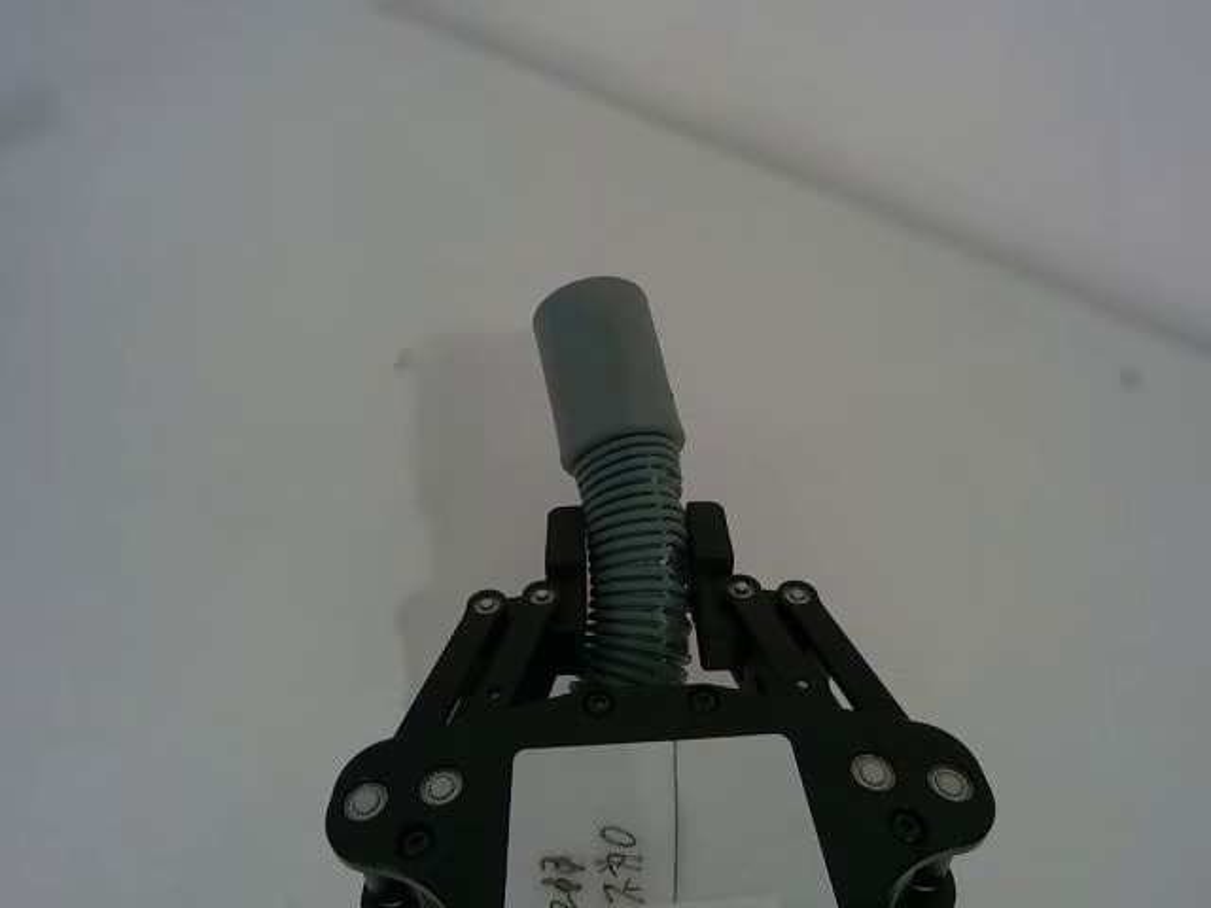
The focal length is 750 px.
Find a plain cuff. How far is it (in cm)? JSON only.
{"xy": [606, 377], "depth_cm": 17.5}
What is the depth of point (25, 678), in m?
0.19
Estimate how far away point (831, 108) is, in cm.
31.1
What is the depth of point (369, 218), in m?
0.27
